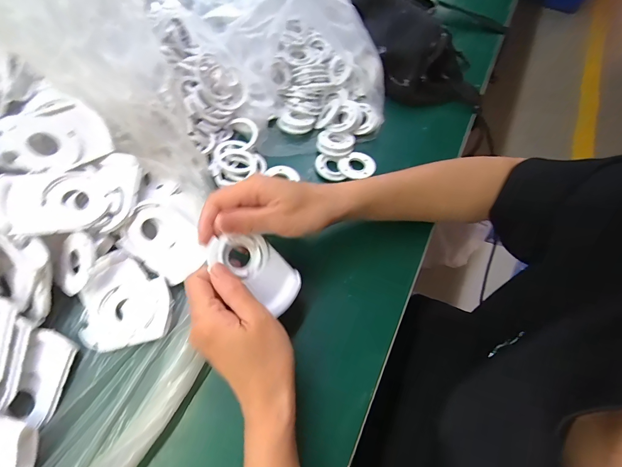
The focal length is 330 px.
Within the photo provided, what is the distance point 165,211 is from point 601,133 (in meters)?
1.35

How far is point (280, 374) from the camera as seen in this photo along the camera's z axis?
0.24 meters

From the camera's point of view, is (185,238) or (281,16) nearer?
(185,238)

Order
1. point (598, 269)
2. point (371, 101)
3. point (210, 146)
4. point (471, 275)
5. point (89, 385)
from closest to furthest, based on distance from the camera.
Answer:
point (89, 385)
point (598, 269)
point (210, 146)
point (371, 101)
point (471, 275)

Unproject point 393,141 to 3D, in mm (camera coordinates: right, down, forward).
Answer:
(148, -165, 591)

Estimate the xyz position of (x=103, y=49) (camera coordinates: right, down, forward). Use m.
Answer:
(-0.215, -0.191, 0.340)

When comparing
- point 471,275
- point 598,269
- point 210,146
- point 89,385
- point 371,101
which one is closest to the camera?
point 89,385

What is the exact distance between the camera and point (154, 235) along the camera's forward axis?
0.33 m

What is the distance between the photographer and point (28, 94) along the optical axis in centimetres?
35.8

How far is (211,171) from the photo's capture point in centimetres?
38.8

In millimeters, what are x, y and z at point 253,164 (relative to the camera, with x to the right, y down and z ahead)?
(-69, -84, 397)

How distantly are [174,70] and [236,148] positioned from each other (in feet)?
0.39

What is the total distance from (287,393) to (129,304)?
0.18 metres

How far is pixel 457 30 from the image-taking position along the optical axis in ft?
2.10

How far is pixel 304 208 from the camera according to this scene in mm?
282

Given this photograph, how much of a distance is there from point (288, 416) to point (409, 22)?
1.786 feet

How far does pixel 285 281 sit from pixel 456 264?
962 mm

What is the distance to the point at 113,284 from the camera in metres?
0.32

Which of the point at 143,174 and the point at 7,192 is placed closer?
the point at 7,192

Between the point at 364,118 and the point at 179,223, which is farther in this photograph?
the point at 364,118

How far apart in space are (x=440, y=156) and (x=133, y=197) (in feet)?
1.67

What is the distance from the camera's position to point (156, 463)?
27.0cm

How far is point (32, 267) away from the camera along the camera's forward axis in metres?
0.28
